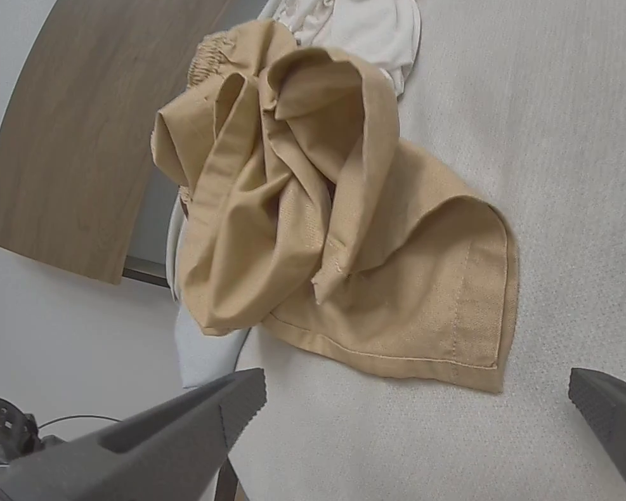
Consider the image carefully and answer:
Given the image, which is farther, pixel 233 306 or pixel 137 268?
pixel 137 268

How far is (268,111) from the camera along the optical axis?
0.194 m

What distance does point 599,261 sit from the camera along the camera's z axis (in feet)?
0.283

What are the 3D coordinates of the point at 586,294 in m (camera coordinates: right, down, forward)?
(0.093, 0.019, 0.089)

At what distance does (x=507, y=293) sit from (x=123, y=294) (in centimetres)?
101.7

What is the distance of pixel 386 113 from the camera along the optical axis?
0.132 m

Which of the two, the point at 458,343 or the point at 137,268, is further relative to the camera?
the point at 137,268

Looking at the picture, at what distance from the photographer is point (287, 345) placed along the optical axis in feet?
0.831

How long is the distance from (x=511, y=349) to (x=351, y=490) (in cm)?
12.8

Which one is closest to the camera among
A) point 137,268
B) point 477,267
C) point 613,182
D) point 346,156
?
point 613,182

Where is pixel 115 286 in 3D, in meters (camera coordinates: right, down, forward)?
(-0.554, 0.108, 0.901)

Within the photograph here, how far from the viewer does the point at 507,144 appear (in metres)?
0.127

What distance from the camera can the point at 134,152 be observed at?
29.43 inches

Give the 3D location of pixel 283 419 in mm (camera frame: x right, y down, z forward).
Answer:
(-27, 126, 242)

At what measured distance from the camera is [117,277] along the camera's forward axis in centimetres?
80.9

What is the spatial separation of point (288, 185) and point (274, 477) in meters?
0.222

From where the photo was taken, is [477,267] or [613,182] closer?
[613,182]

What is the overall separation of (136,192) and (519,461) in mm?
866

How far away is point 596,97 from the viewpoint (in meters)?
0.091

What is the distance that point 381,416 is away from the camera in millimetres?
162

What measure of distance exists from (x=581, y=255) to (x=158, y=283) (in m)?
0.915

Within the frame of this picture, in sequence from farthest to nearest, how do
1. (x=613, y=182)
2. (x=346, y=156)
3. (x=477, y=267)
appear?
(x=346, y=156) → (x=477, y=267) → (x=613, y=182)
